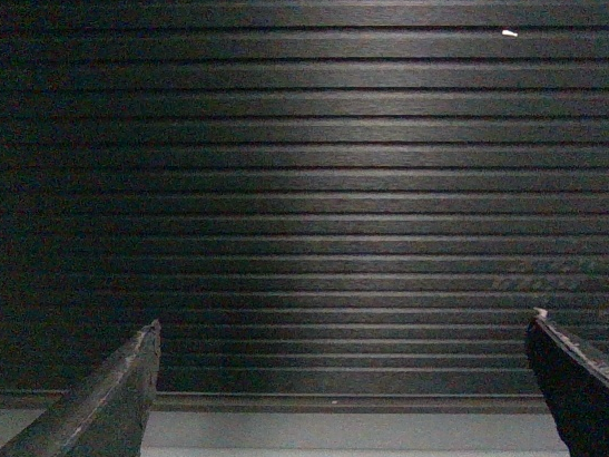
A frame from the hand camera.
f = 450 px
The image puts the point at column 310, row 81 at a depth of 36cm.
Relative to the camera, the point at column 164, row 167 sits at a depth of 39cm.
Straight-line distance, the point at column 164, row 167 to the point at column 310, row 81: 15cm.
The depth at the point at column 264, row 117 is 37cm.
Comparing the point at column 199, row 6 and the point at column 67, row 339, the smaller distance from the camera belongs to the point at column 199, row 6.
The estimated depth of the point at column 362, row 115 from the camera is 37cm.
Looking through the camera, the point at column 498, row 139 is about 38cm away.
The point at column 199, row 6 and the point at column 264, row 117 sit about 9cm from each other.
